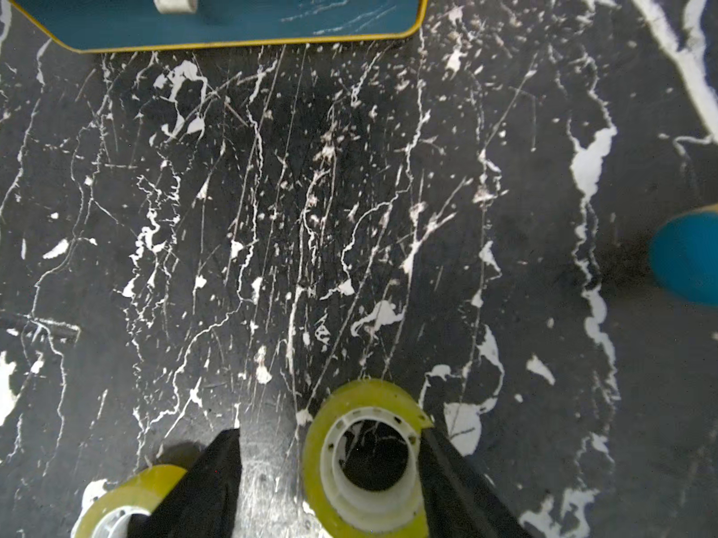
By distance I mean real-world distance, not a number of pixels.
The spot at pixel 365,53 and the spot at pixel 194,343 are 14.8 cm apart.
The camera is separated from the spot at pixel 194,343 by 12.7 cm.
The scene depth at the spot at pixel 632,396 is 11.6 cm.
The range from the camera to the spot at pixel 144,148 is 14.4 cm.
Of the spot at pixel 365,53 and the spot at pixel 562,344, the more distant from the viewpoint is the spot at pixel 365,53.
